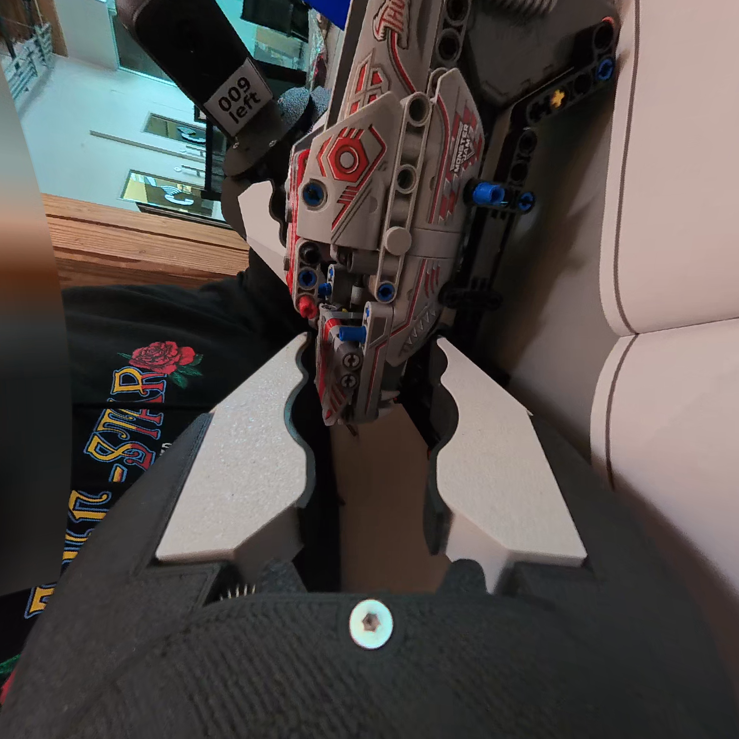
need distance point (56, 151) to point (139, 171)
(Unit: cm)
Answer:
64.1 centimeters
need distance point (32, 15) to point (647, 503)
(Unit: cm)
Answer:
609.0 centimeters
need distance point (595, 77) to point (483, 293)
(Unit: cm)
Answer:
6.7 centimeters
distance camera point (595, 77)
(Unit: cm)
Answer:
10.6 centimeters
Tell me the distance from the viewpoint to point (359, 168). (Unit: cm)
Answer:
9.8 centimeters
